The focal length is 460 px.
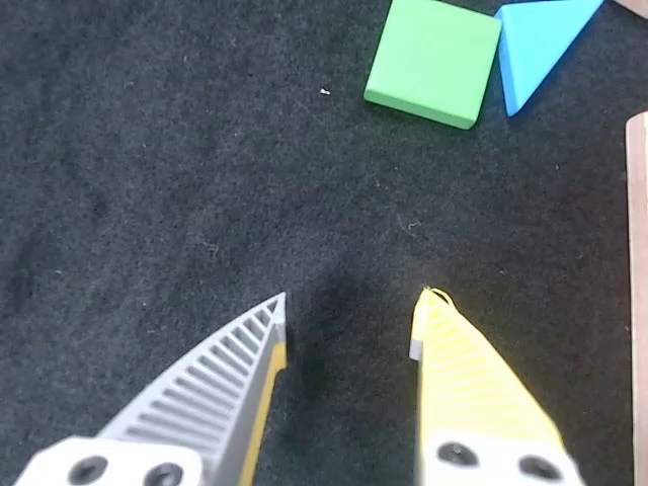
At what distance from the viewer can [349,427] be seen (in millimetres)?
143

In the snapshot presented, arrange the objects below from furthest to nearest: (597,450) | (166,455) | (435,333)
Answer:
(597,450) > (435,333) > (166,455)

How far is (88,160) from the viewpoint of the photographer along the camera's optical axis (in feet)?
0.500

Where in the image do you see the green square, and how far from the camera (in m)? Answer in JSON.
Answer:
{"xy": [433, 60], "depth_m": 0.150}

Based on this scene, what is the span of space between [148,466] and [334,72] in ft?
0.431

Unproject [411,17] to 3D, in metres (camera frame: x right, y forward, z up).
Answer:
(0.029, 0.151, 0.074)

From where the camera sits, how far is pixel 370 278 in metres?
0.149

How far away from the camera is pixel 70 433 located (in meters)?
0.141

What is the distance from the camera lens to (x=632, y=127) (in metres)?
0.155

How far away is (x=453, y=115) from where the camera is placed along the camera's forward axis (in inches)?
5.86

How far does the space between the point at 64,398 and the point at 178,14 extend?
132mm

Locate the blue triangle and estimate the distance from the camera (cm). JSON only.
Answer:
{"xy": [541, 45], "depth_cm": 15.4}

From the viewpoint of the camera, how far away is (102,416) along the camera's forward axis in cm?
14.2

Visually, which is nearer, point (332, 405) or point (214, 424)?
point (214, 424)

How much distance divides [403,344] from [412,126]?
0.240 feet

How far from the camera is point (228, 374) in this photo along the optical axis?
97 millimetres

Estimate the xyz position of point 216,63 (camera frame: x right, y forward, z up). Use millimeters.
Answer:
(-37, 158, 62)

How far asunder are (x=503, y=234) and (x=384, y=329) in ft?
0.166

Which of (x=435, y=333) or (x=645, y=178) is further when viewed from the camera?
(x=645, y=178)
